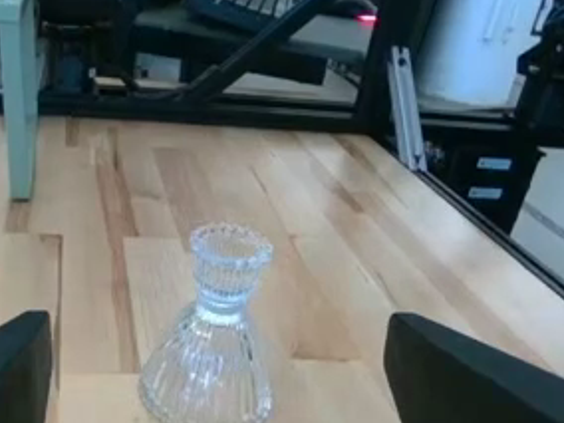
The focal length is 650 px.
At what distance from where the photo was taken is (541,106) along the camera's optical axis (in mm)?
841

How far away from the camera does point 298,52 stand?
889 mm

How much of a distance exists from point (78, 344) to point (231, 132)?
39.6 cm

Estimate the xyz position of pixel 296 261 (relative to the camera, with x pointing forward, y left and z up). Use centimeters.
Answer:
(47.4, -0.9, -3.6)

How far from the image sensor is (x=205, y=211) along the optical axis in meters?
0.519

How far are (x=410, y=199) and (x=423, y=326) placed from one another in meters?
0.527

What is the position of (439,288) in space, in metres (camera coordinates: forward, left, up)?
(0.479, -0.108, -0.055)

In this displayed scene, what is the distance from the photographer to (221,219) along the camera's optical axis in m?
0.510

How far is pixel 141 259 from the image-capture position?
43.3cm

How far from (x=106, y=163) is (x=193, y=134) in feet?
0.431

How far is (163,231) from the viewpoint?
47.5cm

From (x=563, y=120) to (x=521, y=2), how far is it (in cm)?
300.7

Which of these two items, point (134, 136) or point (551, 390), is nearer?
point (551, 390)

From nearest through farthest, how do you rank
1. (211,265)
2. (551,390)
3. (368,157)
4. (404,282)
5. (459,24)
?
(551,390) → (211,265) → (404,282) → (368,157) → (459,24)

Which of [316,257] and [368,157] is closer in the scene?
[316,257]

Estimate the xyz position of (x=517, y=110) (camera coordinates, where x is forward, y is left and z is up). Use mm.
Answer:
(877, -290, 127)

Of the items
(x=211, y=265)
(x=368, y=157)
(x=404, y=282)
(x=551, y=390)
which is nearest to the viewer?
(x=551, y=390)

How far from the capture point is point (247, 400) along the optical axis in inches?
12.34

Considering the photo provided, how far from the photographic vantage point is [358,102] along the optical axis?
782 millimetres

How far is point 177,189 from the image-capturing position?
0.544 metres

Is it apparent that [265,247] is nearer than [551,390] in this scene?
No

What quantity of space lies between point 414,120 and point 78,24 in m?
0.374

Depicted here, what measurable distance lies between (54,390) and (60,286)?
9.4 cm
